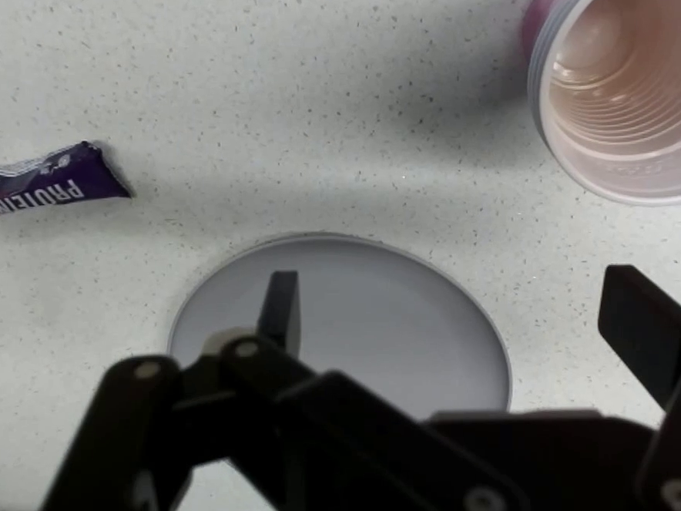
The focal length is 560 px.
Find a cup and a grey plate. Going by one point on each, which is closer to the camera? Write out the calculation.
Cup: at (673, 39), depth: about 26.2 cm
Grey plate: at (399, 331), depth: about 41.6 cm
Compare the depths: 26.2 < 41.6
Closer: cup
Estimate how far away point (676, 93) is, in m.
0.26
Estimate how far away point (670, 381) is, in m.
0.13
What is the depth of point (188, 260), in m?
0.42
